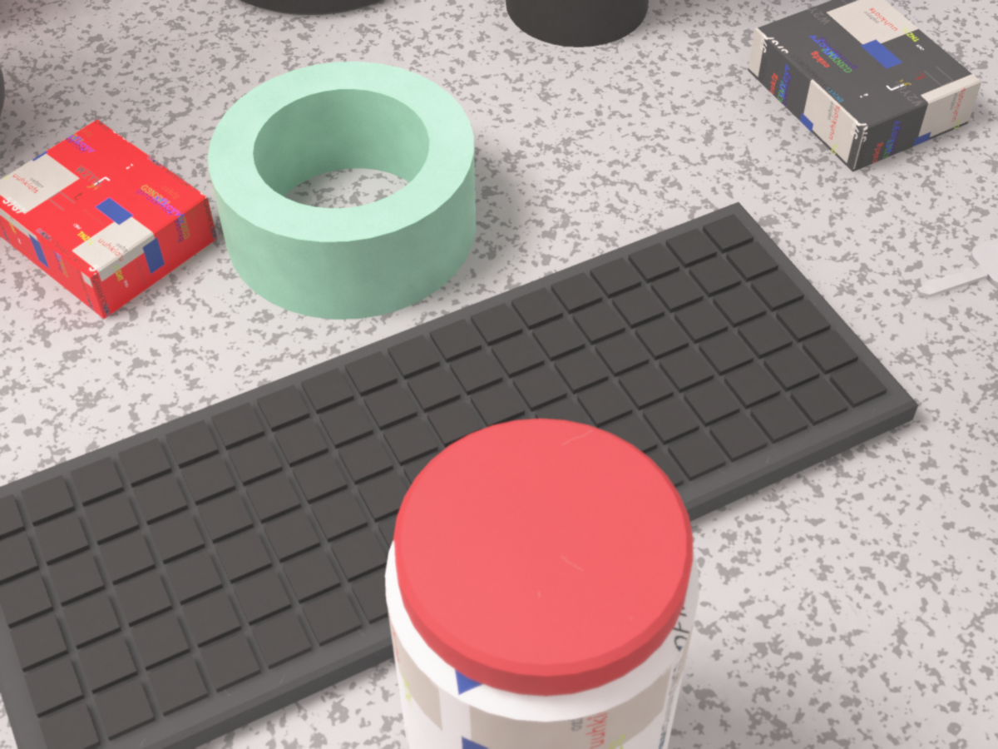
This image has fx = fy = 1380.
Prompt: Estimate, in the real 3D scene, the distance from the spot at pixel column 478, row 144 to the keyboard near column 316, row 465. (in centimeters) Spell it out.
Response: Twenty-one centimetres

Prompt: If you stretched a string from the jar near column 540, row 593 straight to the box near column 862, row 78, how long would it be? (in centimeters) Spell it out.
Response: Forty centimetres

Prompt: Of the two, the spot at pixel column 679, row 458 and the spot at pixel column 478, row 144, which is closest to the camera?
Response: The spot at pixel column 679, row 458

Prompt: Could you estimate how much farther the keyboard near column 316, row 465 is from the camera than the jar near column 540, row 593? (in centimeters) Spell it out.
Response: Nineteen centimetres

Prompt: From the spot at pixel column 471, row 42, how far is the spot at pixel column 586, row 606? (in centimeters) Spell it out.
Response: Forty-four centimetres

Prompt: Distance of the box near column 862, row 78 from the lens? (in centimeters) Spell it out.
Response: Sixty-five centimetres

